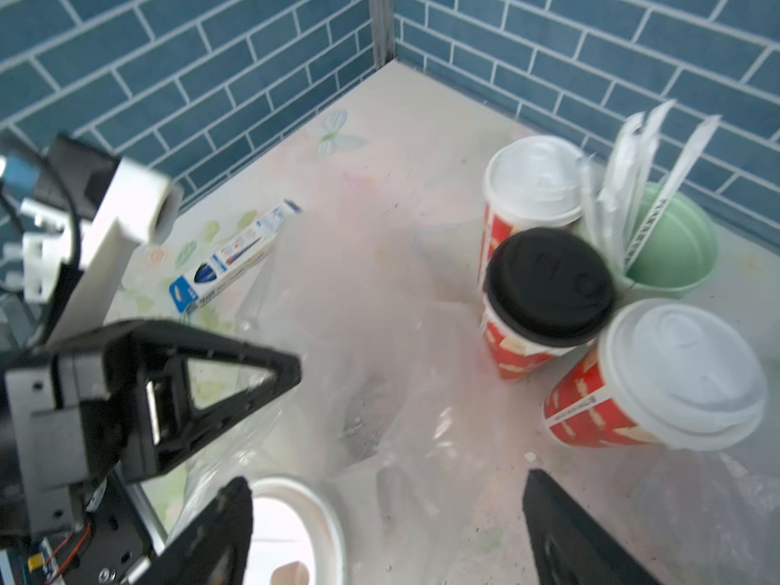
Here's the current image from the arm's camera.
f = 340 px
Q1. How far forward along the approach axis does the white lid at (x=684, y=371) sit relative to the gripper's fingertips?
A1. 11.0 centimeters

Q2. In the left-right direction, how far is the white lid at (x=684, y=371) from the fingers?
A2. Right: 19.0 centimeters

